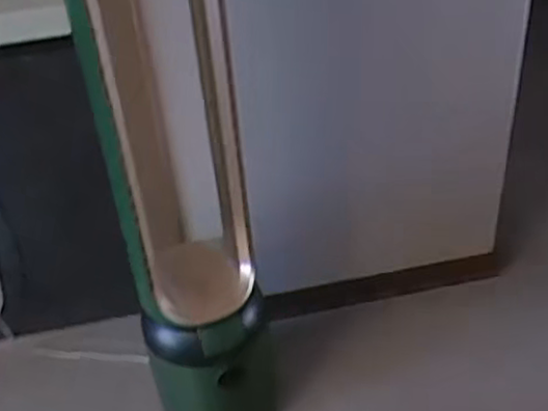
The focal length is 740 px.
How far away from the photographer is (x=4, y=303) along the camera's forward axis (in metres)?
1.501

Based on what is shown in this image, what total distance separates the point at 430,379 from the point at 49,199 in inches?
32.79

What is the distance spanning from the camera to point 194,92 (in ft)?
4.308

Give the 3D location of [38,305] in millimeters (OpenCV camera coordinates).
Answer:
(-487, 208, 1538)

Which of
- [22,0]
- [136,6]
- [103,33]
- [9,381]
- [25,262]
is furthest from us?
[9,381]

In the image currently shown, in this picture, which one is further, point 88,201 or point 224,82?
point 88,201

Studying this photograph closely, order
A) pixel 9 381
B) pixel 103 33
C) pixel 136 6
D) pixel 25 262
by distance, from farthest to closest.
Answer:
pixel 9 381 → pixel 25 262 → pixel 136 6 → pixel 103 33

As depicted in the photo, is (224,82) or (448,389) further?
(448,389)

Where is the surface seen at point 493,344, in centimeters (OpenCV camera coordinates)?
(47.9, 30.2, 160.4)

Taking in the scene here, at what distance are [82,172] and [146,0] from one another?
15.74 inches

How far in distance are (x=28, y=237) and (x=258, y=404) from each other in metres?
0.594

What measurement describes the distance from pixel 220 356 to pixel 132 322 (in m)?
0.478

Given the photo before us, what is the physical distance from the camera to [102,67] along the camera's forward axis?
100.3 cm

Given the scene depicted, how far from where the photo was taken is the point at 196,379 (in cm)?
153.4

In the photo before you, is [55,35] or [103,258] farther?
[103,258]

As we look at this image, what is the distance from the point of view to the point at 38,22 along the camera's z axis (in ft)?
4.135

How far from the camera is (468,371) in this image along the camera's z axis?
58.86 inches

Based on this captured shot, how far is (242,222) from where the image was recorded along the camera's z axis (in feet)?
4.282

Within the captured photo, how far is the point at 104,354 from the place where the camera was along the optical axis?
68.15 inches

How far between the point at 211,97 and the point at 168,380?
637mm

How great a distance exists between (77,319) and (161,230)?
28.1 centimetres

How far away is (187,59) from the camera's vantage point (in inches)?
48.92

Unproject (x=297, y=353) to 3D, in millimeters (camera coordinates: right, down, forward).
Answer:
(54, 341, 1703)
